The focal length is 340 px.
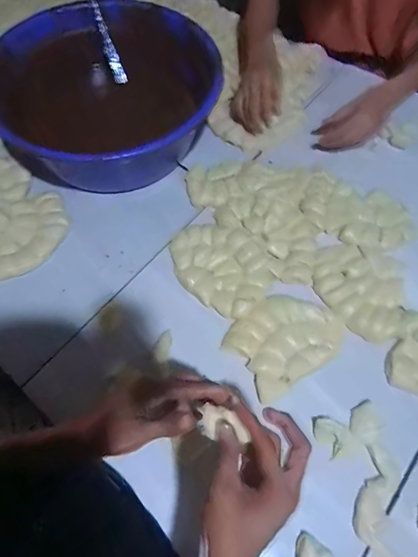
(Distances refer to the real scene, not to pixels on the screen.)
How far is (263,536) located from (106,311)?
0.375m

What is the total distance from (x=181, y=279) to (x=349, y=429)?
338 millimetres

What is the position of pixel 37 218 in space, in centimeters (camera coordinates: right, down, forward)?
(-31.9, -11.1, 60.6)

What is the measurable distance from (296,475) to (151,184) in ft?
1.810

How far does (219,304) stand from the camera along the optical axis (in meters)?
0.564

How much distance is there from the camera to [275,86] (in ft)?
2.197

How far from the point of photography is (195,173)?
68.0cm

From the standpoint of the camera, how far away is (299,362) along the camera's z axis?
526mm

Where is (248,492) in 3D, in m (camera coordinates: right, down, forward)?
(0.031, 0.176, 0.278)

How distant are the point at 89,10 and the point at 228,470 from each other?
845mm

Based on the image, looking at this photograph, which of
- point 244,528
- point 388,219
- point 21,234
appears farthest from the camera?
point 388,219

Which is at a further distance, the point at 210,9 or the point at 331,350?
the point at 210,9

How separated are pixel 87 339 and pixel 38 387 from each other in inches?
4.02

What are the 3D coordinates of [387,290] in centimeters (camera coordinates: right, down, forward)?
(29.4, 2.2, 59.6)

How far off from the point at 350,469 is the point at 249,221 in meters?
0.417

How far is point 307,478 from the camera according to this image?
478 mm

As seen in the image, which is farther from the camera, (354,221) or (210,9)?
(210,9)

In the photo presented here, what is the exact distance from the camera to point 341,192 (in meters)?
0.684

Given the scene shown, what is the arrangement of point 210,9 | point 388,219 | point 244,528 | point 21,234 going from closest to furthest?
1. point 244,528
2. point 21,234
3. point 388,219
4. point 210,9

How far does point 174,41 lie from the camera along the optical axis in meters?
0.675

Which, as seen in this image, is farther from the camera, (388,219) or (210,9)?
(210,9)

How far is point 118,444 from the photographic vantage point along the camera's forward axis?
0.994 feet

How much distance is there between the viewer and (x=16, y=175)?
64.1 cm
